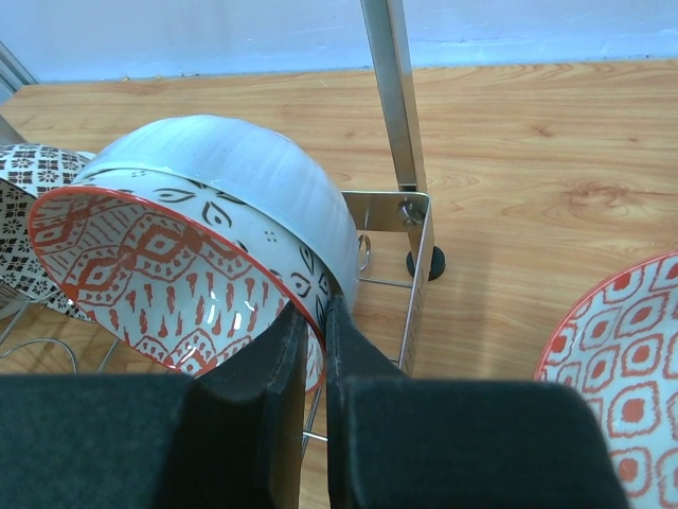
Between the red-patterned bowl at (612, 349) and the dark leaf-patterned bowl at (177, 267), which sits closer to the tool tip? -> Pretty sure it's the dark leaf-patterned bowl.
